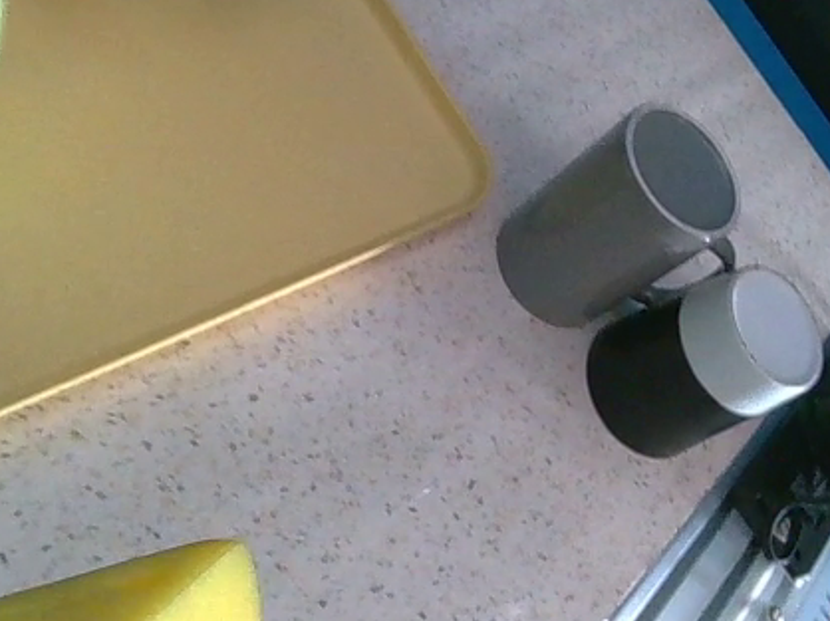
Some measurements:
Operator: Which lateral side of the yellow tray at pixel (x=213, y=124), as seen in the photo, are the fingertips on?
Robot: Right.
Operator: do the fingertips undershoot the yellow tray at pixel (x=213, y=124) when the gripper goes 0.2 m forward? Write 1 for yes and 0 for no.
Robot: 1
